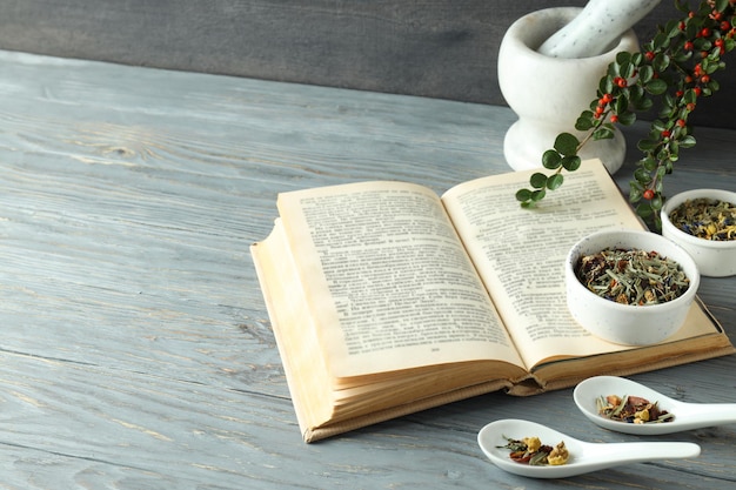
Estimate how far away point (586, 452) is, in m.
0.784
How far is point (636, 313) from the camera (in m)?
0.859
